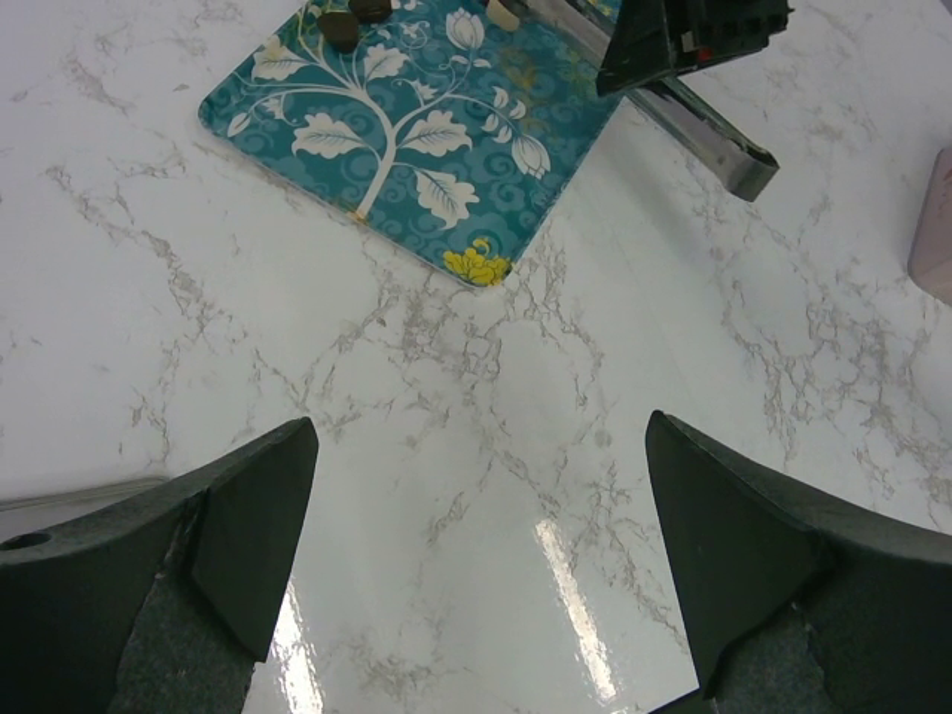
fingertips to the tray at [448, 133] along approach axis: 36.3 cm
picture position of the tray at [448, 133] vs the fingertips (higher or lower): Higher
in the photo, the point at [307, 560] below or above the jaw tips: Below
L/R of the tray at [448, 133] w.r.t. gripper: Left
